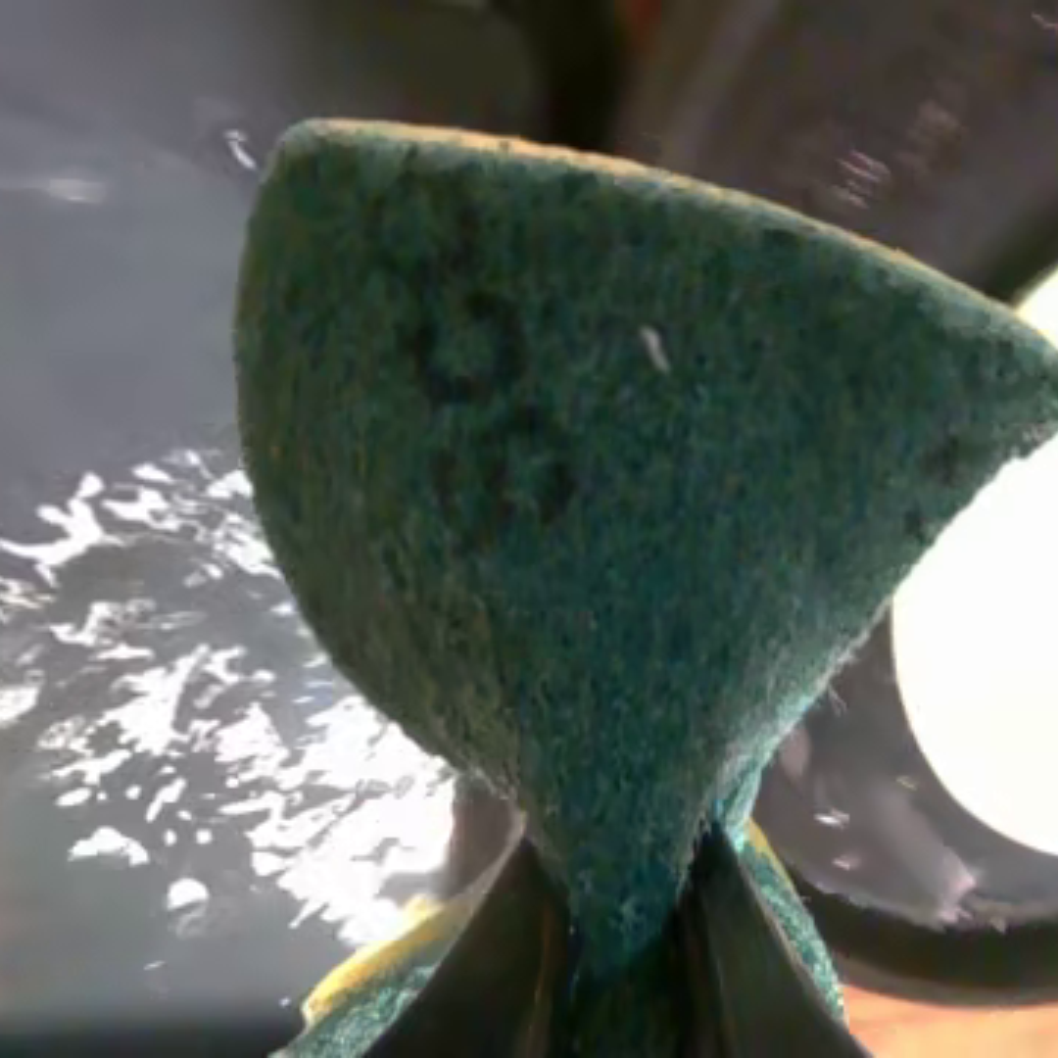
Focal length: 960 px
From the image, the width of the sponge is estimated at 2.5 inches.
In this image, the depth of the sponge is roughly 3.0 inches.
